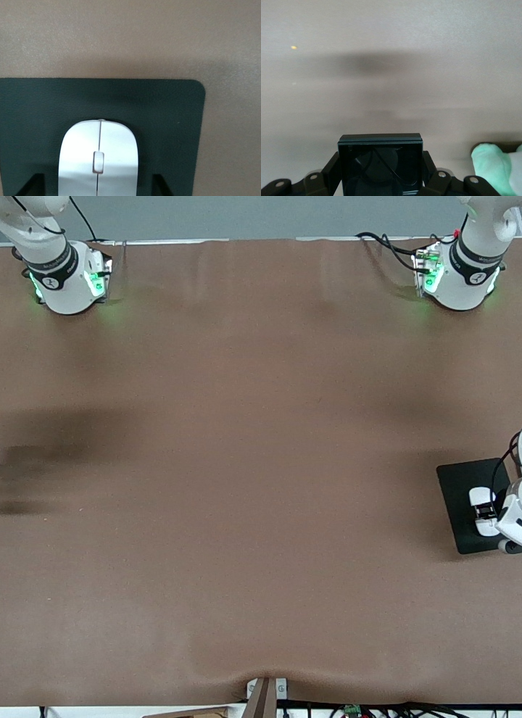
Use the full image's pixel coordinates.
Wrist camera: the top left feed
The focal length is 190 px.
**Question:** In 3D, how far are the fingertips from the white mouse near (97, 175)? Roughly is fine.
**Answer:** 1 inch.

